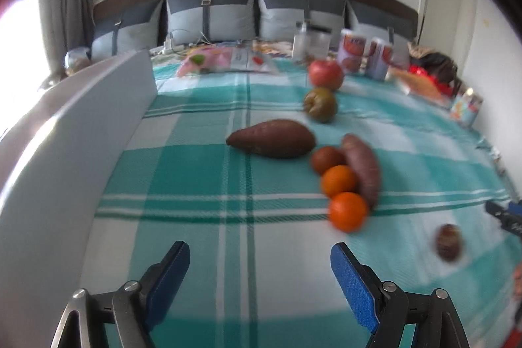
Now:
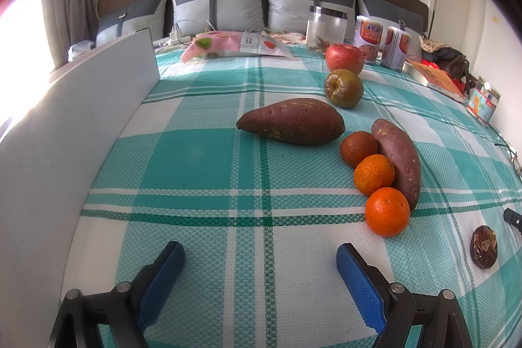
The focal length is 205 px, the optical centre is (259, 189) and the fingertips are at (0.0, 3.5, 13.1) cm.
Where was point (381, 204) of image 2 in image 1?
[342, 206]
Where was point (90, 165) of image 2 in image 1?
[102, 174]
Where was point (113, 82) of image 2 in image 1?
[118, 101]
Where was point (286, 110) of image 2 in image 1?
[265, 130]
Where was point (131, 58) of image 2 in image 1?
[133, 78]
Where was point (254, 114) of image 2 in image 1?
[240, 134]
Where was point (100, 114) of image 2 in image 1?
[109, 130]
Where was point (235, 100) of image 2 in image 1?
[225, 118]
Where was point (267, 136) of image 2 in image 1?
[251, 151]
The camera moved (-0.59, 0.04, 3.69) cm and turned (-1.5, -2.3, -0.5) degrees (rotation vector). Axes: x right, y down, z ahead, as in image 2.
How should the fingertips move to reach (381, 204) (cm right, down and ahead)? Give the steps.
In image 1: (342, 206)
Lens distortion: too large to triangulate
Depth ~ 10.6 cm
Right of the camera ~ 7.3 cm
Down from the camera ~ 0.9 cm
From the fingertips = (right, down, depth) - fingertips = (7.3, 0.9, 10.6) - (0.0, 3.5, 13.1) = (7.3, -2.6, -2.5) cm
Between the fingers? no
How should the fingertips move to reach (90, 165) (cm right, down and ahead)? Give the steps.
In image 1: (102, 174)
Lens distortion: too large to triangulate
Depth ~ 13.8 cm
Right of the camera ~ -15.3 cm
Down from the camera ~ -2.2 cm
From the fingertips = (right, down, depth) - fingertips = (-15.3, -2.2, 13.8) - (0.0, 3.5, 13.1) = (-15.3, -5.7, 0.7) cm
Between the fingers? no
